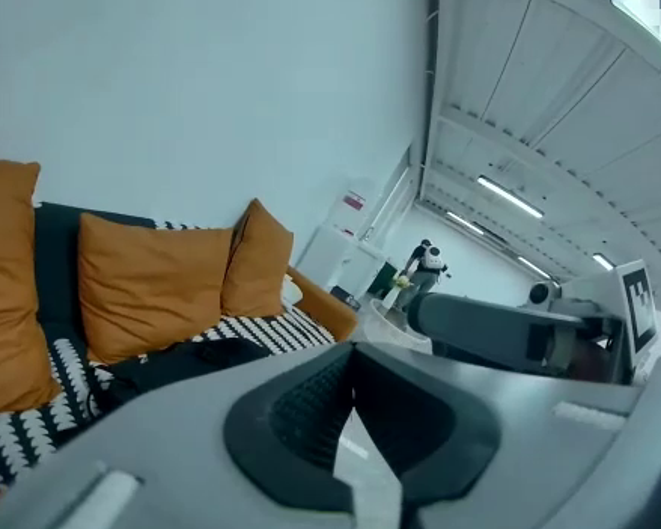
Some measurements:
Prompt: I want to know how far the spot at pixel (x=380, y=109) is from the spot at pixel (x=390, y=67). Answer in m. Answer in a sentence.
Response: The distance separating the spot at pixel (x=380, y=109) and the spot at pixel (x=390, y=67) is roughly 0.33 meters.

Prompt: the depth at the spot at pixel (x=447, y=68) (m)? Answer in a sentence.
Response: Measured from the camera, the spot at pixel (x=447, y=68) is 1.57 meters away.

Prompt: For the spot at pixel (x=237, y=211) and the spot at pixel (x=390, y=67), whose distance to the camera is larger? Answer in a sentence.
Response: Out of the spot at pixel (x=237, y=211) and the spot at pixel (x=390, y=67), the one further from the camera is the spot at pixel (x=390, y=67).

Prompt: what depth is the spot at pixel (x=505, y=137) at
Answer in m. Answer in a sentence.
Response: The image puts the spot at pixel (x=505, y=137) at a depth of 2.02 meters.

